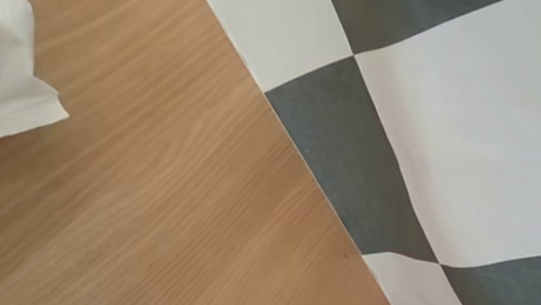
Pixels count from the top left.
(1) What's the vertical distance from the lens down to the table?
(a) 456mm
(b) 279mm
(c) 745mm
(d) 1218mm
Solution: (b)
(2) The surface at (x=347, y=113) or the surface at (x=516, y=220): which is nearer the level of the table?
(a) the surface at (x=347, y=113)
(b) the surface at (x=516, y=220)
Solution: (a)
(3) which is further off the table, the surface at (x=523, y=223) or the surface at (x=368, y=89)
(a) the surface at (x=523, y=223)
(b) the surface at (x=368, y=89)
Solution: (a)
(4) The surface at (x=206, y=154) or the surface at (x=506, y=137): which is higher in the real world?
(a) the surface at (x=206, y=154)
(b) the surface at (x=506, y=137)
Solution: (b)
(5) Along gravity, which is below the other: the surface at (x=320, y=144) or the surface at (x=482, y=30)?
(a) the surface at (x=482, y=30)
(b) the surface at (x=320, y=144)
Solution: (b)
